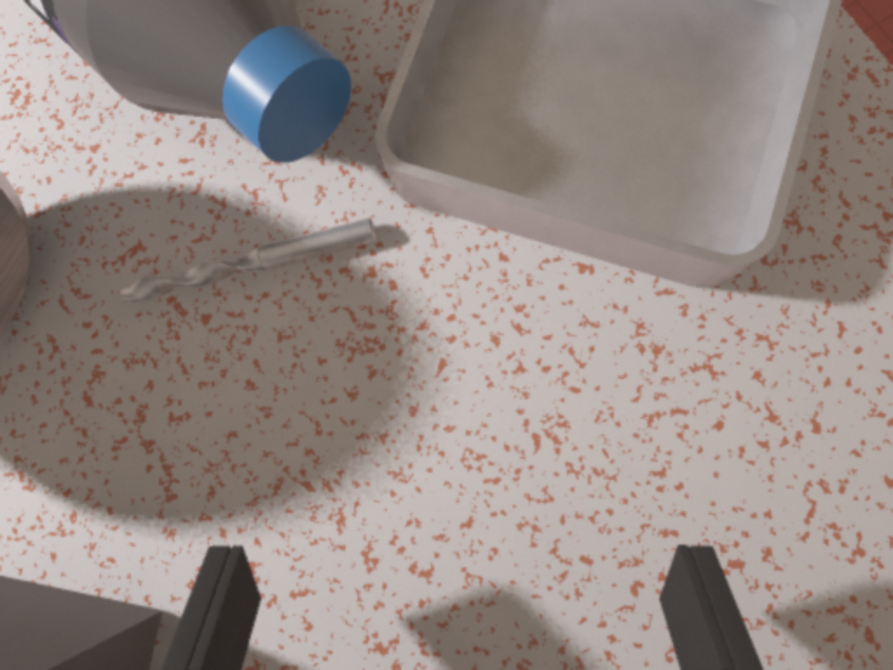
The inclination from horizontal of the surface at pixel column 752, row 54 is 0 degrees.
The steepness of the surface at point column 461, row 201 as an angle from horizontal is 90 degrees.
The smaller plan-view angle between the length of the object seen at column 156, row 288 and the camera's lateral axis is 14 degrees.
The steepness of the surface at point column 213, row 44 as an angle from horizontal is 37 degrees.
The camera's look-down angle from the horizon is 79 degrees.
